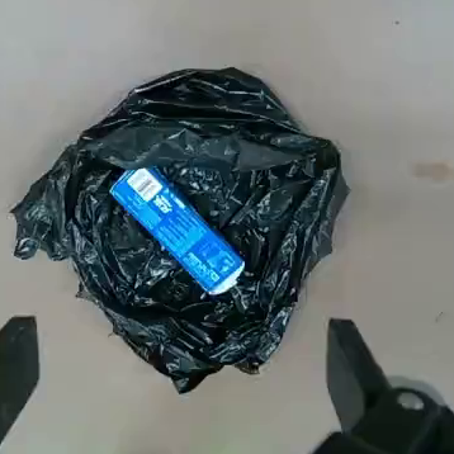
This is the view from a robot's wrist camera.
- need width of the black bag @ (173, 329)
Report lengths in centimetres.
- 33.1 cm.
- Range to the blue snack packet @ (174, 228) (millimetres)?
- 576 mm.
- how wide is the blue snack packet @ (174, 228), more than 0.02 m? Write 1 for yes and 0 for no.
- 1
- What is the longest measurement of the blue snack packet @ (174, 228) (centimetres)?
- 18.9 cm.
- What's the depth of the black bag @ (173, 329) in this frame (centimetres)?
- 61.9 cm.
